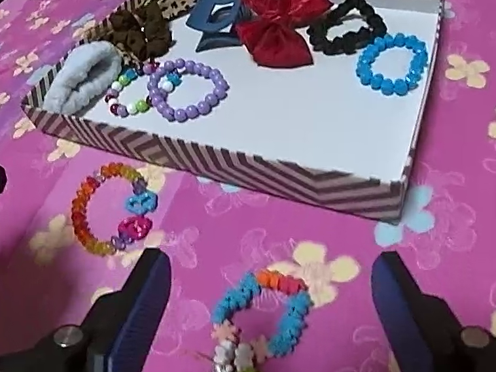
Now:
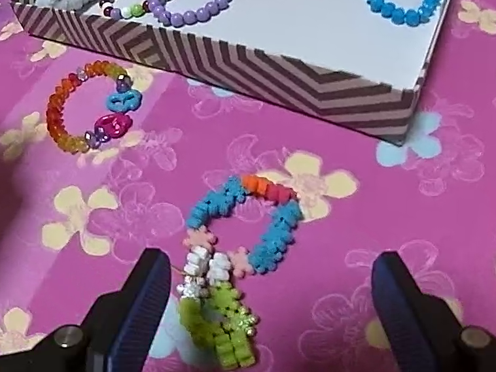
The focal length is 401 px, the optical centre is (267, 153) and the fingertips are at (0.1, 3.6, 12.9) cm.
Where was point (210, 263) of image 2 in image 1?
[235, 352]
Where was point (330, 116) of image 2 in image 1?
[330, 205]
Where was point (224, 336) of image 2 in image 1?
out of view
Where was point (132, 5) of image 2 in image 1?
[136, 101]
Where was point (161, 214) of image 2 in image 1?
[189, 310]
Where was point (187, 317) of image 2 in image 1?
out of view
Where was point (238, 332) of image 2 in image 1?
out of view
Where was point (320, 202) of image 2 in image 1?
[327, 288]
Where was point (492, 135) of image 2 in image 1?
[483, 200]
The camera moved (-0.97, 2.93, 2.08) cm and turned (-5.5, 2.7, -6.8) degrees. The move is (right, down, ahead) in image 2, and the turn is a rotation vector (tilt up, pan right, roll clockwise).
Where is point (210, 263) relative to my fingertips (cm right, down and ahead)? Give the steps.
In image 1: (235, 352)
Lens distortion: too large to triangulate
Depth ~ 15.7 cm
Right of the camera ~ -2.3 cm
Down from the camera ~ 4.5 cm
From the fingertips = (right, down, depth) - fingertips = (-2.3, 4.5, 15.7) - (0.1, 3.6, 12.9) = (-2.4, 0.9, 2.8) cm
Is that point where the fingertips would close? no
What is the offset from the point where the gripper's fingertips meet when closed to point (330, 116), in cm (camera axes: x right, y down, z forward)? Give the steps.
In image 1: (330, 205)
Lens distortion: small
With the camera's turn undone = (330, 205) rotated by (5.5, -2.7, 6.8) degrees = (306, 172)
Parallax in y = 172 - 116 = 56 px
Pixels from centre = 172 - 153 = 19 px
Depth = (focal length * move down - pixels from centre * move ahead) / parallax = (401 * 2.93 - 19 * 2.08) / 56 = (1174.93 - 39.52) / 56 = 1135.41 / 56 = 20.3 cm
Right of the camera = (x - centre x) * depth / focal length = (330 - 267) * 20.3 / 401 = 3.2 cm
Down from the camera = (y - centre y) * depth / focal length = (116 - 153) * 20.3 / 401 = -1.9 cm
From the fingertips = (right, down, depth) - fingertips = (3.2, -1.9, 20.3) - (0.1, 3.6, 12.9) = (3.1, -5.5, 7.4) cm
Is that point where the fingertips would close? no
